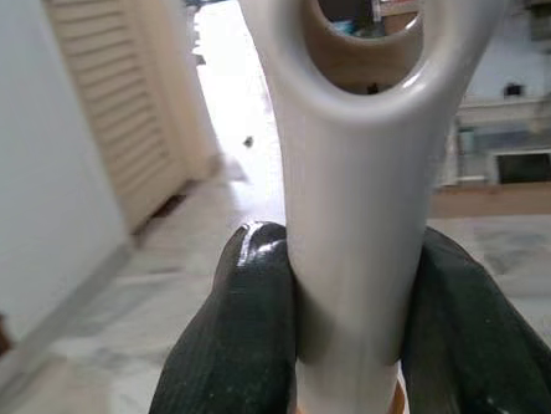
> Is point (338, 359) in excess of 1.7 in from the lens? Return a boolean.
True
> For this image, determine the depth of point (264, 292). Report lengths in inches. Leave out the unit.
3
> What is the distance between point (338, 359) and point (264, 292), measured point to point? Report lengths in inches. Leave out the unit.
1
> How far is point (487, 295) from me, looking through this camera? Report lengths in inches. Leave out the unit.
3
